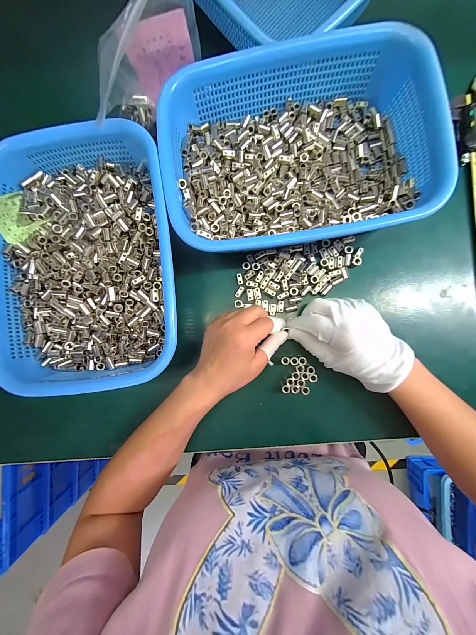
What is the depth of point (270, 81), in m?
0.235
